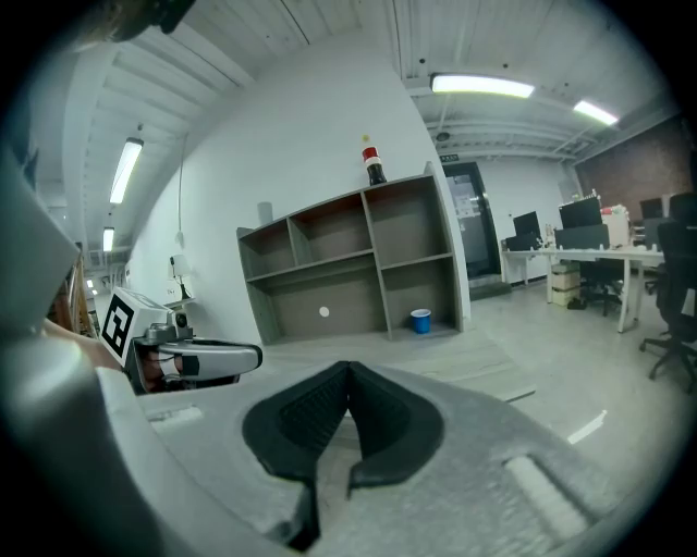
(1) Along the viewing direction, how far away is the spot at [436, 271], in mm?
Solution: 614
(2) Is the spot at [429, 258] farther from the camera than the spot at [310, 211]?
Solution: No.
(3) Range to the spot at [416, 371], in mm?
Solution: 382
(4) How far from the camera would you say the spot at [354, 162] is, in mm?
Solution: 639
